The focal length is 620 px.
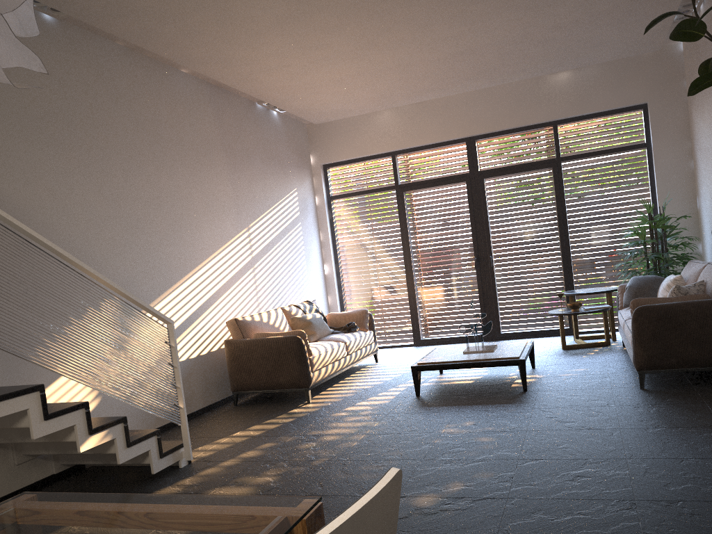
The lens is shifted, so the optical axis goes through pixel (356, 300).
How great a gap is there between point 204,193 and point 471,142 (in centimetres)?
400

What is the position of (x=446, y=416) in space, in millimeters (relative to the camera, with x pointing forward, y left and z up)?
(4935, -727, -929)

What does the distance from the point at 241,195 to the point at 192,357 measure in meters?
2.21

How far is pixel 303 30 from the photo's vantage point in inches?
216

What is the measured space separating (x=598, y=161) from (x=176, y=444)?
6.57 m

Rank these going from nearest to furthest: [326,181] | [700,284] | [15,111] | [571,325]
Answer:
[15,111] < [700,284] < [571,325] < [326,181]

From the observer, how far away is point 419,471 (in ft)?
12.2

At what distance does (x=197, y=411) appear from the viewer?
6128 millimetres

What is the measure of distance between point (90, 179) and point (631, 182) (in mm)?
6580

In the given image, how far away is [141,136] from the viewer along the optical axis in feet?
18.8

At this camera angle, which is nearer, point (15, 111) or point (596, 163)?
point (15, 111)

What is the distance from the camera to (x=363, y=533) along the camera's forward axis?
94cm

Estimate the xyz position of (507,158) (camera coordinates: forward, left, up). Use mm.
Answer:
(8606, -2124, 1995)

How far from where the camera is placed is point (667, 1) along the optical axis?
5.84 metres

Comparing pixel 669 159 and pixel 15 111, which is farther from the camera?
pixel 669 159

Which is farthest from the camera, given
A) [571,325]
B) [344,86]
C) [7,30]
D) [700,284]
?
[571,325]

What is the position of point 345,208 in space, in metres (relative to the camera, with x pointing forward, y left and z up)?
(9.49, 0.17, 1.43)

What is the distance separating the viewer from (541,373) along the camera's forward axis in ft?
20.3

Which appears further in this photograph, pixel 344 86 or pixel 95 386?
pixel 344 86

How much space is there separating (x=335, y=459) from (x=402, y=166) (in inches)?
231

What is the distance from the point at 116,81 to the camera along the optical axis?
5.50m

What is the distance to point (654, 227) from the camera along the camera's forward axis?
7.26m

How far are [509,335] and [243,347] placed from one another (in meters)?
4.15
